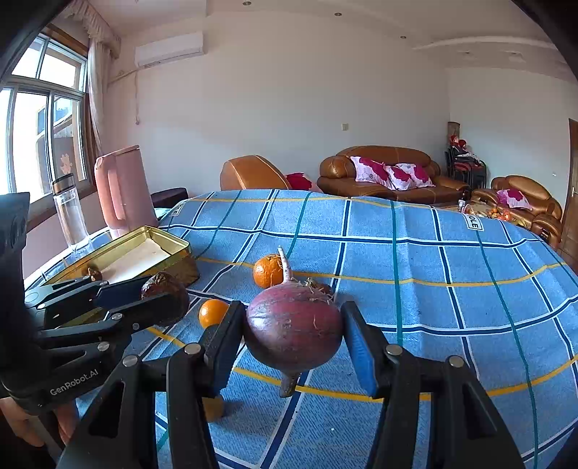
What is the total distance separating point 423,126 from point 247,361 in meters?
4.086

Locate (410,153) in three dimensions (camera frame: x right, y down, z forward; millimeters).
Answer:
(1717, -1378, 2664)

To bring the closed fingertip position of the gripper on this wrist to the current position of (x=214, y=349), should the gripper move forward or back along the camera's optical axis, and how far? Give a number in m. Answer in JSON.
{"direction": "back", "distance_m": 0.053}

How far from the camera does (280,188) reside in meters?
1.273

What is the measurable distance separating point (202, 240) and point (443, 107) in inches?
181.56

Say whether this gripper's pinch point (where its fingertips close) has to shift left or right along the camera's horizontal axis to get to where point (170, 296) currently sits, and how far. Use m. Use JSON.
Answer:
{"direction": "left", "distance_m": 0.084}

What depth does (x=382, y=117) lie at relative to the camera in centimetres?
259.2

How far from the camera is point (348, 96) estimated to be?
2.349 meters

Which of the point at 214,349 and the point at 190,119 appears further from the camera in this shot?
the point at 190,119

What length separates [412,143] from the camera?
2.888m

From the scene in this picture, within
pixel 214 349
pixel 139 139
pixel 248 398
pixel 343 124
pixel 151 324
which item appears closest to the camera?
pixel 214 349

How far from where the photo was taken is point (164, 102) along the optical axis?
5.729ft

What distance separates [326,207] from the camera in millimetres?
370

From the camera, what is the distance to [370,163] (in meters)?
2.247

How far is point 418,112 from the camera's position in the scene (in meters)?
2.691

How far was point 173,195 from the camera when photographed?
1.818 m

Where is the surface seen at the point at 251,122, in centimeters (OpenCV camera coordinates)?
(-45.9, -142.9, 219.9)

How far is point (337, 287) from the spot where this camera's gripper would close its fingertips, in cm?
14.3

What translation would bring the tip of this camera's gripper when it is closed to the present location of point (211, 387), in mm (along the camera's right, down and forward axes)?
(-29, 12, -67)

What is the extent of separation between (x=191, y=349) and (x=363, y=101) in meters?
3.275

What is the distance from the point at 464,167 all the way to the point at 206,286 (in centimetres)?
390.2

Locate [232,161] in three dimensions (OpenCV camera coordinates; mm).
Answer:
(-428, -628, 1469)

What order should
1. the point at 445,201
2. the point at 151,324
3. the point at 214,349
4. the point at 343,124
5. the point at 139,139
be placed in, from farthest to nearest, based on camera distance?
the point at 343,124 > the point at 445,201 > the point at 139,139 > the point at 151,324 > the point at 214,349

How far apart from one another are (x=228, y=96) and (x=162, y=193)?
1.286 m

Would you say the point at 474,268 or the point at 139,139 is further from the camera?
the point at 139,139

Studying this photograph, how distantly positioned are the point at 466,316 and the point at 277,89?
8.975ft

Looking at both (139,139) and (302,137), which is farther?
(302,137)
